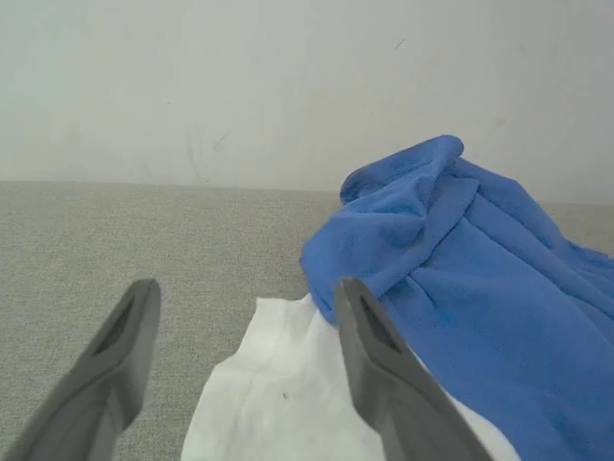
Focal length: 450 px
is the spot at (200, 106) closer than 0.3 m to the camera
nope
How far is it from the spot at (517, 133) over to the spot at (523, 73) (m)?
0.079
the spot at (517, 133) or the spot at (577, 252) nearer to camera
spot at (577, 252)
